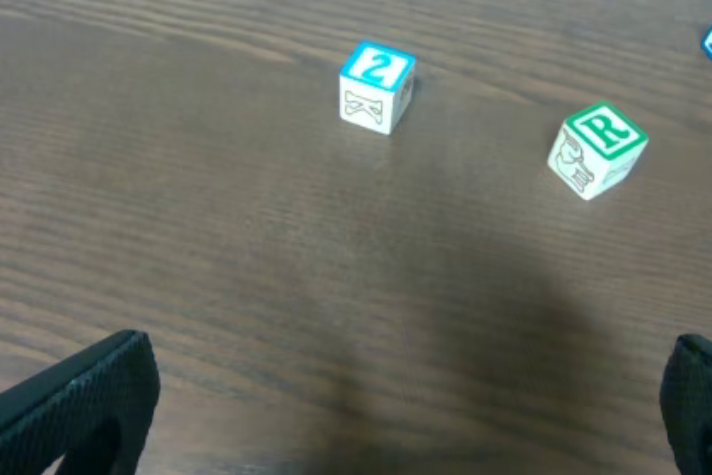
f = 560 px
remaining stroke from the fingertips to the white block at column 379, row 70 = 188 mm
hand lateral shift for the white block at column 379, row 70 = 12 mm to the left
